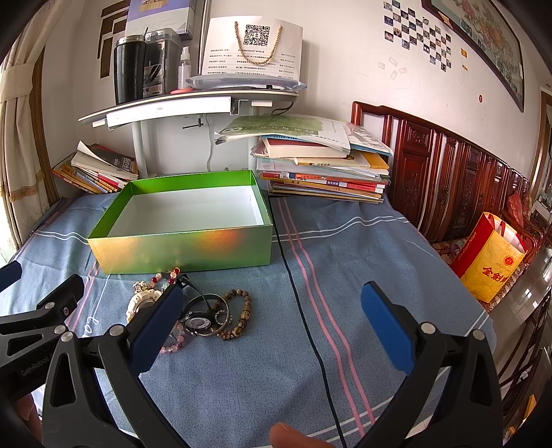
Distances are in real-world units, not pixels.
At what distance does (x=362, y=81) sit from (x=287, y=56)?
1.020 ft

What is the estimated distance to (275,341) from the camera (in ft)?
0.705

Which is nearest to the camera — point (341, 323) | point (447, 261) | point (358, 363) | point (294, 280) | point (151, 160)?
point (358, 363)

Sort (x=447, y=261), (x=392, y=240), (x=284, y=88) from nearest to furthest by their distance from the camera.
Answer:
(x=284, y=88)
(x=392, y=240)
(x=447, y=261)

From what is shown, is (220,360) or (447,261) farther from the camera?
(447,261)

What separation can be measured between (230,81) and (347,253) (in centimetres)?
38.3

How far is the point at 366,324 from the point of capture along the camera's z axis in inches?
9.11

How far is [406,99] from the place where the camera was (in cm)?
59.4

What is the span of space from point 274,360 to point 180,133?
2.107 ft

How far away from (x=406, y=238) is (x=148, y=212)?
0.563 metres

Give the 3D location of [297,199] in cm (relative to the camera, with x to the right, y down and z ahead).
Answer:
(5.4, -5.5, 47.1)

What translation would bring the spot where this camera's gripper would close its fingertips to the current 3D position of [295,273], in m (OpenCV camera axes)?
(0.032, 0.035, 0.170)

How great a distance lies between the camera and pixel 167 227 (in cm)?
37.4

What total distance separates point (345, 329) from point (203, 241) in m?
0.212

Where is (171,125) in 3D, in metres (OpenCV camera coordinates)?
(-0.313, -0.304, 0.555)

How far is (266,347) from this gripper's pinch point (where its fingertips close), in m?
0.128

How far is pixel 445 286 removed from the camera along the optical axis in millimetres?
276

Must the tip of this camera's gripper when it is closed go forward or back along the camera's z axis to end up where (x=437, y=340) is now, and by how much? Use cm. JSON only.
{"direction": "back", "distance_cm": 7.7}

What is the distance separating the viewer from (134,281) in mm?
262

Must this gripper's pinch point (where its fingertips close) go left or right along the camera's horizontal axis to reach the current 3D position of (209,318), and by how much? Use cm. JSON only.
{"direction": "left", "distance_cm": 7.5}

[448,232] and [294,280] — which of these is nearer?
[294,280]

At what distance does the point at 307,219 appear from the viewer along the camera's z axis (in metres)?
0.420

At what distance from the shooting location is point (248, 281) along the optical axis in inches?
11.35

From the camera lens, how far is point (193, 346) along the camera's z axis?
0.652 ft

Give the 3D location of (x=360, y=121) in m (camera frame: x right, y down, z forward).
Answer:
(0.300, -0.349, 0.623)

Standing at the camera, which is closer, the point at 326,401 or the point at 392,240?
the point at 326,401

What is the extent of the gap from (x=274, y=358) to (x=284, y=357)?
10 millimetres
